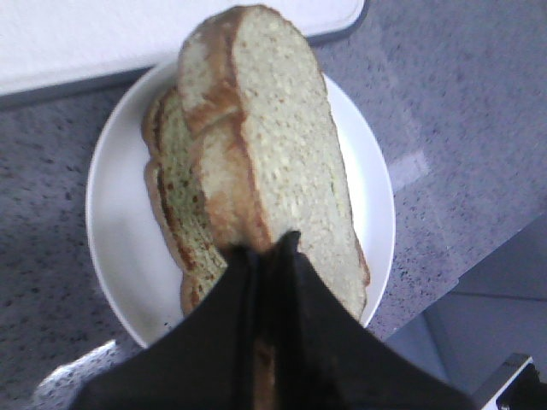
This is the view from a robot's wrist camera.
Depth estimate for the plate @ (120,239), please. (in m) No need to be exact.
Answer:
~0.20 m
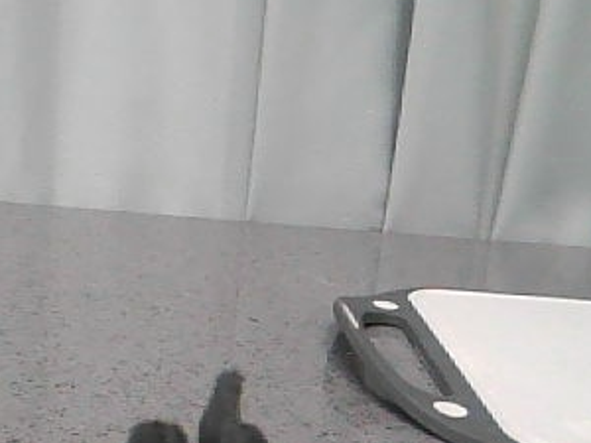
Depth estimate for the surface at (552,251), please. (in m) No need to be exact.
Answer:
~0.82 m
